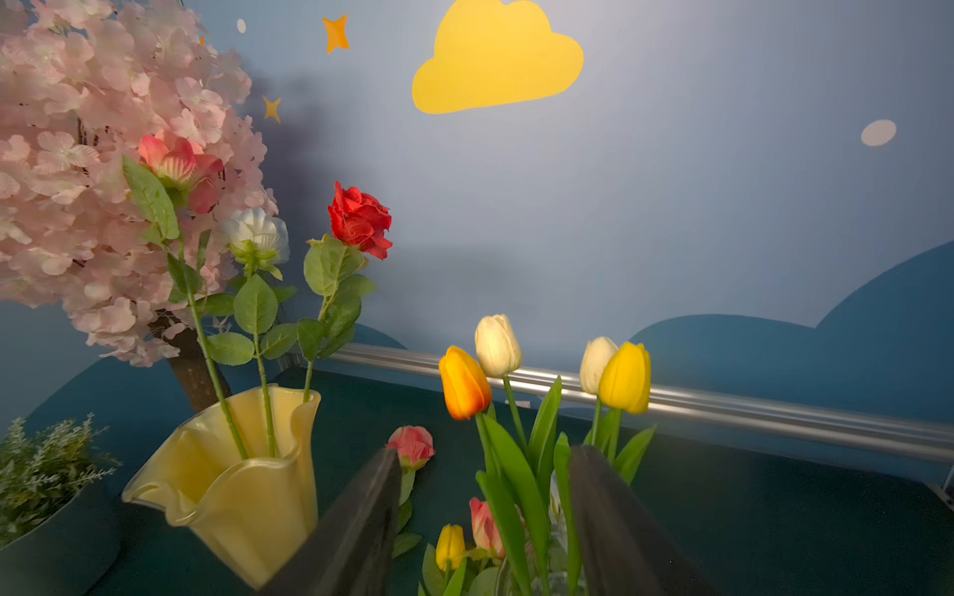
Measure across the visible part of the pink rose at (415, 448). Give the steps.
Real size ≈ 6.6 cm
Edges: (399, 428), (426, 463)
Size in pixels = sqrt((426 - 399)^2 + (463 - 428)^2) = 44 px
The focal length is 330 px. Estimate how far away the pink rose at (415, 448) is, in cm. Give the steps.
Depth = focal length * real size / size in pixels = 330 * 6.6 / 44 = 49.5 cm
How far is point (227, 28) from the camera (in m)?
0.560
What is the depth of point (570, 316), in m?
0.536
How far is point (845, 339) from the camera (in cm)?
40.3
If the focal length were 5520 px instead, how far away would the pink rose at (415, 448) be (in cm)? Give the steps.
Depth = focal length * real size / size in pixels = 5520 * 6.6 / 44 = 828.0 cm
